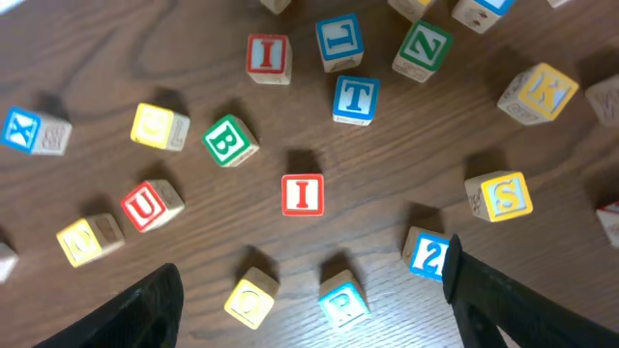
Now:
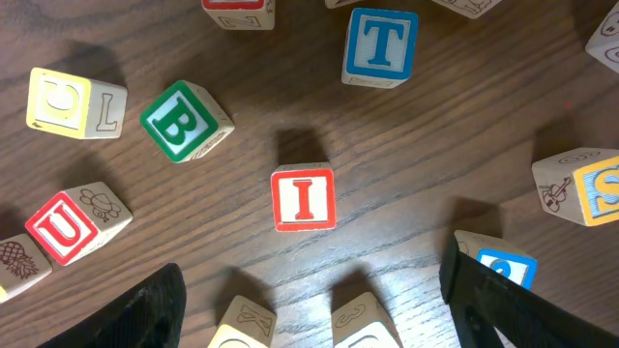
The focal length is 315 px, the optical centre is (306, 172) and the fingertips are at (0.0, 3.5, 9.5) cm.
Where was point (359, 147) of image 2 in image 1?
[343, 164]
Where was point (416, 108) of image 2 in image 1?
[382, 139]
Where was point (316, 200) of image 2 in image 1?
[311, 196]
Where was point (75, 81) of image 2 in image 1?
[164, 112]
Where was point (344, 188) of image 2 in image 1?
[332, 193]
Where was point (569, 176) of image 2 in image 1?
[479, 187]
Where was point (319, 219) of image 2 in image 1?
[312, 208]
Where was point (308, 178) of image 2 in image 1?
[306, 180]
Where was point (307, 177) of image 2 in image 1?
[305, 179]
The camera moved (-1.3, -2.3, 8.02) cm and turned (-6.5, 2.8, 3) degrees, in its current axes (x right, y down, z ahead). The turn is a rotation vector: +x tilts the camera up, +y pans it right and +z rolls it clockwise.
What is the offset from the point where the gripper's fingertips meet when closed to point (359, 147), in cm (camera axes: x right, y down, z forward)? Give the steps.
In image 1: (343, 164)
Lens distortion: small
Corrected for the turn = (343, 164) rotated by (6.5, -2.8, -3) degrees = (326, 127)
Disparity in x = 326 - 359 = -33 px
Pixels from centre = 326 - 306 = 20 px
Depth = (focal length * move right - pixels from centre * move ahead) / disparity = (315 * (-1.3) - 20 * 8.02) / (-33) = (-409.5 - 160.4) / (-33) = -569.9 / (-33) = 17.3 cm
Right of the camera = (x - centre x) * depth / focal length = (359 - 306) * 17.3 / 315 = 2.9 cm
Down from the camera = (y - centre y) * depth / focal length = (147 - 172) * 17.3 / 315 = -1.4 cm
From the fingertips = (right, down, depth) - fingertips = (2.9, -1.4, 17.3) - (0.0, 3.5, 9.5) = (2.9, -4.9, 7.8) cm
Is that point where the fingertips would close? no
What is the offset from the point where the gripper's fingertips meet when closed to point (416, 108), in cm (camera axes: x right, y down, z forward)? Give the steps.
In image 1: (382, 139)
Lens distortion: small
Corrected for the turn = (382, 139) rotated by (6.5, -2.8, -3) degrees = (364, 99)
Disparity in x = 364 - 416 = -52 px
Pixels from centre = 364 - 306 = 58 px
Depth = (focal length * move right - pixels from centre * move ahead) / disparity = (315 * (-1.3) - 58 * 8.02) / (-52) = (-409.5 - 465.16) / (-52) = -874.66 / (-52) = 16.8 cm
Right of the camera = (x - centre x) * depth / focal length = (416 - 306) * 16.8 / 315 = 5.9 cm
Down from the camera = (y - centre y) * depth / focal length = (108 - 172) * 16.8 / 315 = -3.4 cm
From the fingertips = (right, down, depth) - fingertips = (5.9, -3.4, 16.8) - (0.0, 3.5, 9.5) = (5.9, -6.9, 7.3) cm
Is that point where the fingertips would close? no
